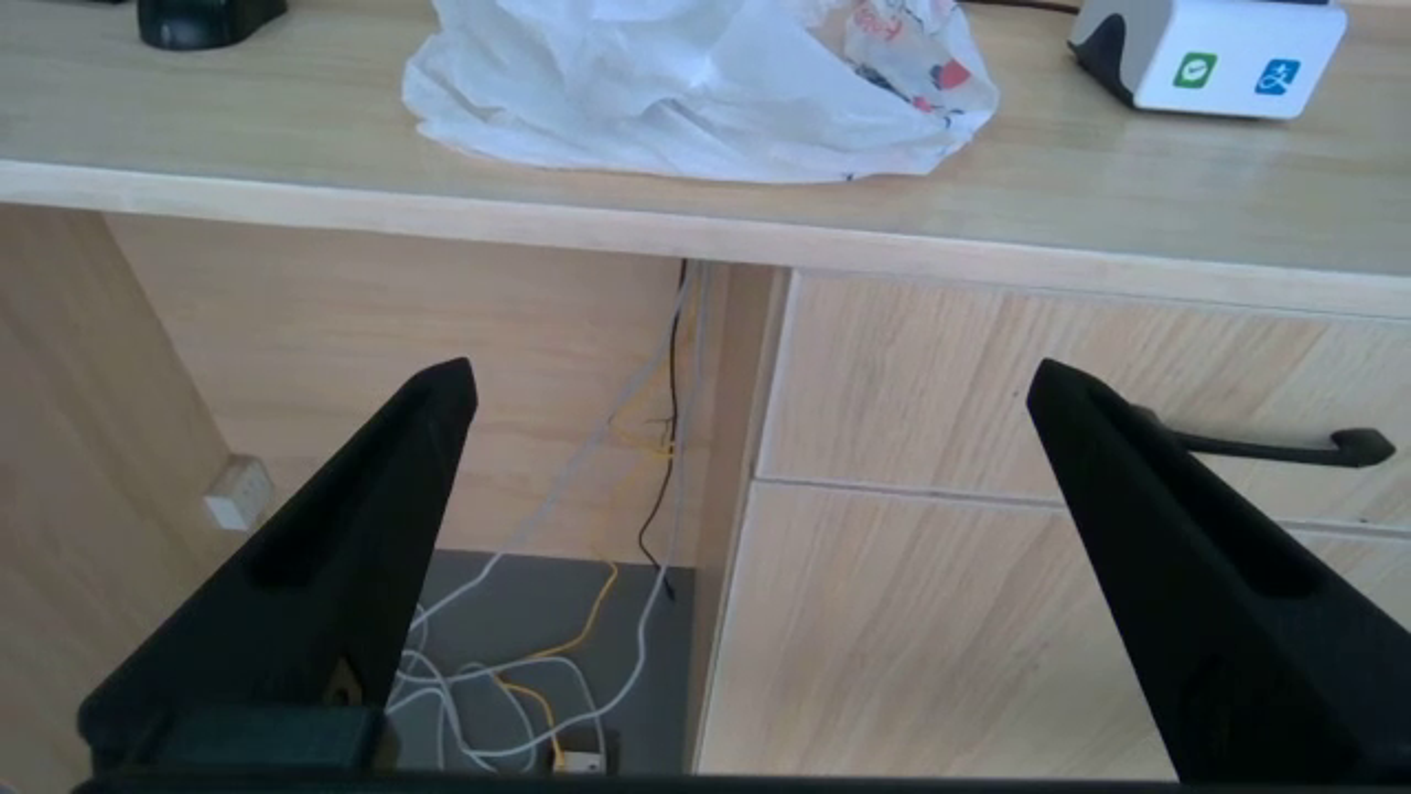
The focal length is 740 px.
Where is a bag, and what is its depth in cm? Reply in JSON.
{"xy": [697, 89], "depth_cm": 25.0}
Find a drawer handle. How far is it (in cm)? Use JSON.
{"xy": [1363, 448], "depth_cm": 35.0}
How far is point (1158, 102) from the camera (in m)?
0.41
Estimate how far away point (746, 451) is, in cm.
38.8
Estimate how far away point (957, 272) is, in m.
0.30
